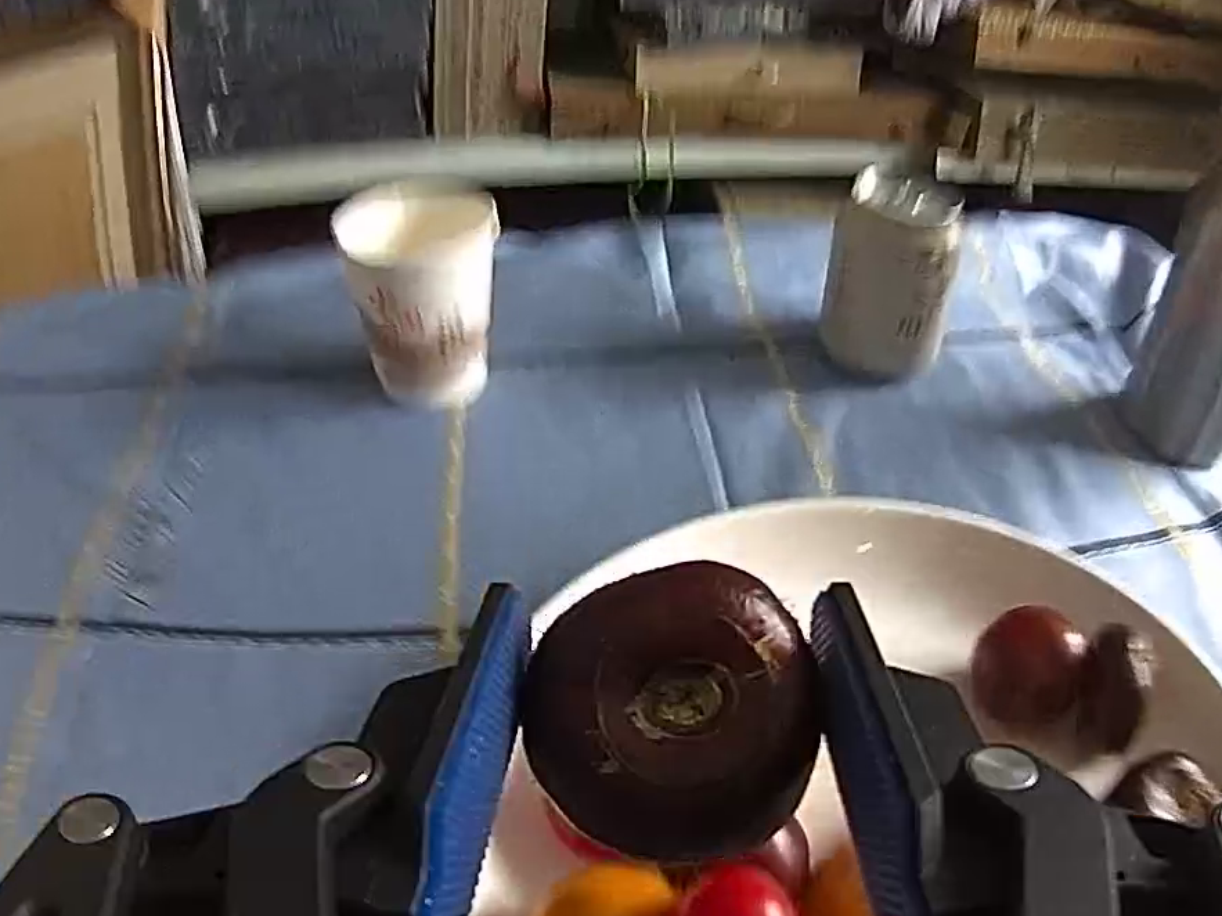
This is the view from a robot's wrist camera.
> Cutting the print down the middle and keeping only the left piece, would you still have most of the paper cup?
Yes.
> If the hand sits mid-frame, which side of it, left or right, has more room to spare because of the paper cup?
Right.
